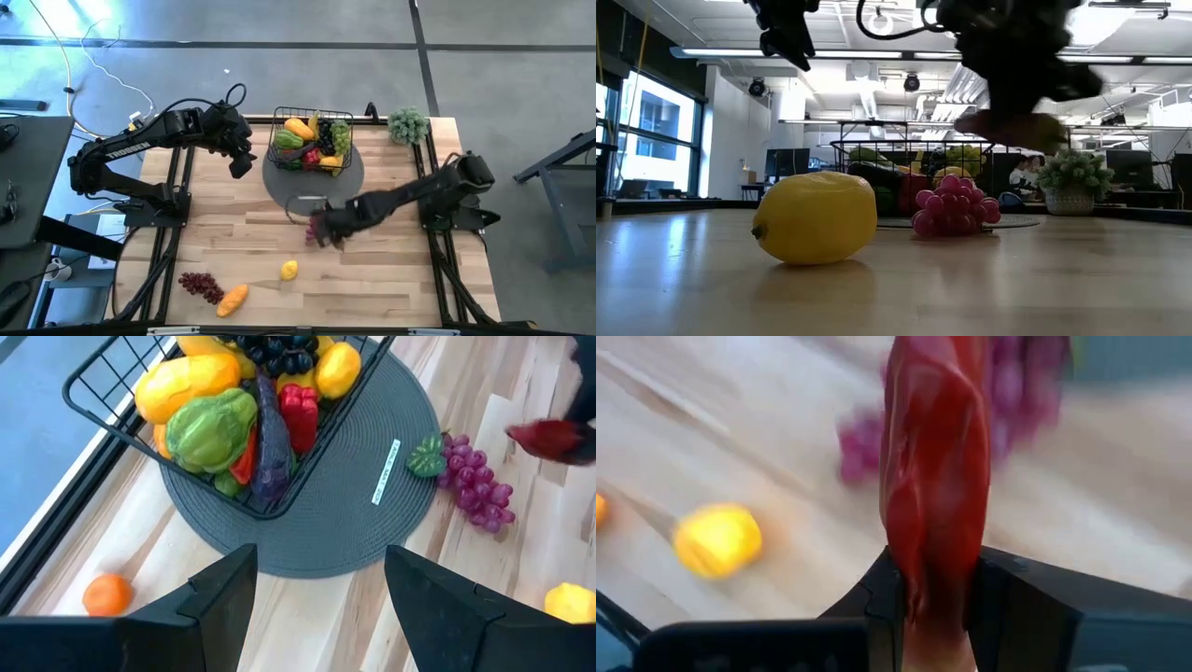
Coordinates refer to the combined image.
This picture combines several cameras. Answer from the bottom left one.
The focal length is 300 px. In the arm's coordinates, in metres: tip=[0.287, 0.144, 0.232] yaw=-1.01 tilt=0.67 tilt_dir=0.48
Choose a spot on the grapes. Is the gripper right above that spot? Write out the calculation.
Grapes: pixel (473, 484)
Spot straight below the gripper: (296, 591)
Error right in the picture ≈ 0.208 m
Error up in the picture ≈ 0.119 m
Picture right, in the arm's axes = (cos(yaw), sin(yaw)) = (cos(-1.01), sin(-1.01)) = (0.532, -0.847)
Picture up, in the arm's axes = (-sin(yaw), cos(yaw)) = (0.847, 0.532)
Move = error right * picture right + error up * picture up = 0.208 * (0.532, -0.847) + 0.119 * (0.847, 0.532) = (0.211, -0.113) m
Goal = tip + move = (0.287, 0.144) + (0.211, -0.113) = (0.498, 0.031) m
Distance to move = sqrt(0.211^2 + (-0.113)^2) = 0.239 m
Lined up (within 0.02 m)? 0.239 >= 0.02, so no
